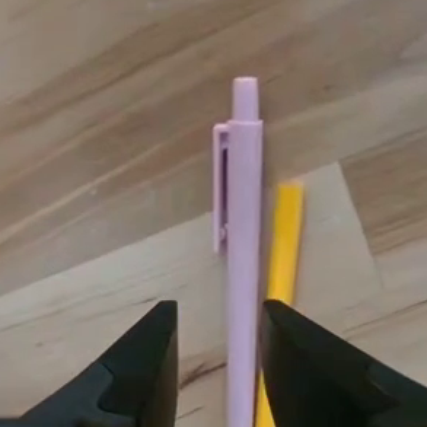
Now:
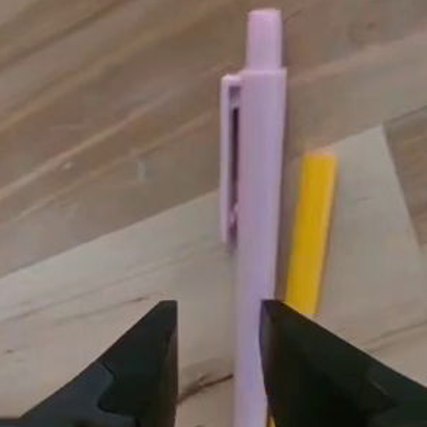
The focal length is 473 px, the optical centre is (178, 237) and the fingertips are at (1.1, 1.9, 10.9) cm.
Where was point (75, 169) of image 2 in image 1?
[98, 195]
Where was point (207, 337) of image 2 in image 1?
[204, 331]
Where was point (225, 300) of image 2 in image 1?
[218, 300]
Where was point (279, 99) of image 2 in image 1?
[257, 143]
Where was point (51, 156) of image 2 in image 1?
[81, 185]
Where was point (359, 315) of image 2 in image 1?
[328, 312]
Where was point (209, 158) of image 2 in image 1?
[204, 186]
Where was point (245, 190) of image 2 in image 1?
[233, 212]
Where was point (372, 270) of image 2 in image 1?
[336, 275]
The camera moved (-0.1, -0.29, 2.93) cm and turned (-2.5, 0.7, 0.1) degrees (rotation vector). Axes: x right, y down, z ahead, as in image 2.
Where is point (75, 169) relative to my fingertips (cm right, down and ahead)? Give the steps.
Match in image 1: (98, 195)
Lens distortion: small
Without the rotation = (98, 195) rotated by (2.5, -0.7, -0.1) degrees = (92, 174)
Parallax in x = 92 − 75 = 17 px
Pixels from centre = 92 − 178 = -86 px
Depth = (focal length × move right − pixels from centre × move ahead) / parallax = (473 × (-0.1) − (-86) × 2.93) / 17 = (-47.3 − (-251.98)) / 17 = 204.68 / 17 = 12.0 cm
Right of the camera = (x − centre x) × depth / focal length = (75 − 178) × 12.0 / 473 = -2.6 cm
Down from the camera = (y − centre y) × depth / focal length = (169 − 237) × 12.0 / 473 = -1.7 cm
Offset = (right, down, depth) − fingertips = (-2.6, -1.7, 12.0) − (1.1, 1.9, 10.9) = (-3.7, -3.6, 1.1) cm
Would the fingertips close on that exact spot? no
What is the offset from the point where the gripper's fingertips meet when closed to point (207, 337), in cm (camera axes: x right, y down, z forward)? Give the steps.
Match in image 1: (204, 331)
Lens distortion: small
Without the rotation = (204, 331) rotated by (2.5, -0.7, -0.1) degrees = (198, 310)
Parallax in y = 310 − 337 = -27 px
Pixels from centre = 310 − 237 = 73 px
Depth = (focal length × move down − pixels from centre × move ahead) / parallax = (473 × (-0.29) − 73 × 2.93) / (-27) = (-137.17 − 213.89) / (-27) = -351.06 / (-27) = 13.0 cm
Right of the camera = (x − centre x) × depth / focal length = (207 − 178) × 13.0 / 473 = 0.8 cm
Down from the camera = (y − centre y) × depth / focal length = (337 − 237) × 13.0 / 473 = 2.7 cm
Offset = (right, down, depth) − fingertips = (0.8, 2.7, 13.0) − (1.1, 1.9, 10.9) = (-0.3, 0.8, 2.1) cm
Would the fingertips close on that exact spot? no
